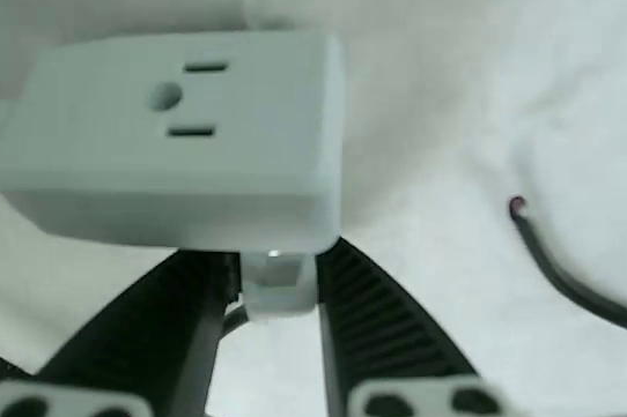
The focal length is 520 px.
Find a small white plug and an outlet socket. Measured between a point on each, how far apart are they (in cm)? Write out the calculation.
Small white plug: at (278, 289), depth ~ 12.0 cm
Outlet socket: at (168, 133), depth ~ 7.9 cm
Offset across the image ~ 3.7 cm
Depth offset = 12.0 - 7.9 = 4.1 cm
Straight-line distance = sqrt(offset across the image**2 + depth offset**2) = sqrt(3.7**2 + 4.1**2) = 5.5 cm
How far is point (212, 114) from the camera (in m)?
0.078
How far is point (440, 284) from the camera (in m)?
0.142
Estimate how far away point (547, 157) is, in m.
0.104
